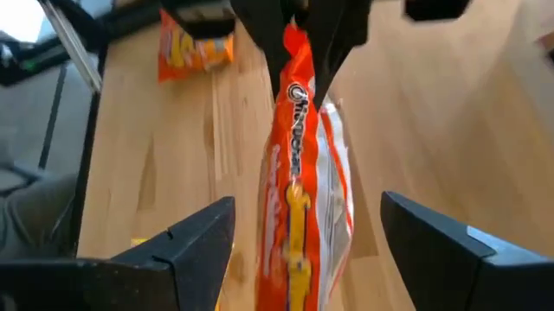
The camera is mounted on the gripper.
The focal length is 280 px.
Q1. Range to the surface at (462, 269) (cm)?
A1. Estimated at 6.3 cm.

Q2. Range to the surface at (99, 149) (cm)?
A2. Estimated at 45.5 cm.

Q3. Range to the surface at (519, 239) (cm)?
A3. Estimated at 24.2 cm.

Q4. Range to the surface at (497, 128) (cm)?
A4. Estimated at 27.6 cm.

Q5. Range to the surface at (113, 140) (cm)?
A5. Estimated at 45.1 cm.

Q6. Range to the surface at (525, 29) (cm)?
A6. Estimated at 27.9 cm.

